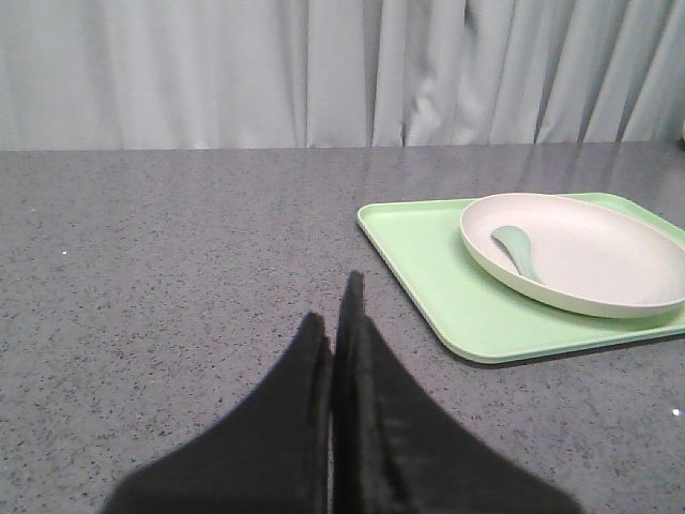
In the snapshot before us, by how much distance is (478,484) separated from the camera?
0.198 ft

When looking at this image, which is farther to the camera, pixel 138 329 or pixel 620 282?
pixel 620 282

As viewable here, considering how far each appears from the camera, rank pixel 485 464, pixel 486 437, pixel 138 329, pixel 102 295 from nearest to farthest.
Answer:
1. pixel 485 464
2. pixel 486 437
3. pixel 138 329
4. pixel 102 295

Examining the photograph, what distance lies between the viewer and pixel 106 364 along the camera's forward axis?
14.39 inches

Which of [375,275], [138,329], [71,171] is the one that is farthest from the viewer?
[71,171]

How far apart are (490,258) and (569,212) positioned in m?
0.159

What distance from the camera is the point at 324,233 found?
56.4cm

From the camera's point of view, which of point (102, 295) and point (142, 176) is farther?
point (142, 176)

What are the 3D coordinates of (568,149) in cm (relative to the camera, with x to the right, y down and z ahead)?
(39.1, -14.5, 91.6)

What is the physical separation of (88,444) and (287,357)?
0.268 m

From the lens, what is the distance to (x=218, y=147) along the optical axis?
779 millimetres

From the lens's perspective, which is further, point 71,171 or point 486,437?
point 71,171

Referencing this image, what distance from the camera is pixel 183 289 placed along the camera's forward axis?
1.479 ft

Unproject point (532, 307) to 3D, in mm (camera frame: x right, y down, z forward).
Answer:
(167, 66, 466)

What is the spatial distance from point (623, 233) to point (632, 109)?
509 millimetres

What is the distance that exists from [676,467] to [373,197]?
422mm

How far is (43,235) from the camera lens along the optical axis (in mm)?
514

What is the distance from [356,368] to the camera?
94 millimetres

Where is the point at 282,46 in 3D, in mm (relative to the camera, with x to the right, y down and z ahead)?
(-86, -260, 735)

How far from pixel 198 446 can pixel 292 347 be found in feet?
0.129

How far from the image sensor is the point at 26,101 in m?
0.672

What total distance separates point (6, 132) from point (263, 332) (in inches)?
19.91

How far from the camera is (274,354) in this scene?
0.386 m
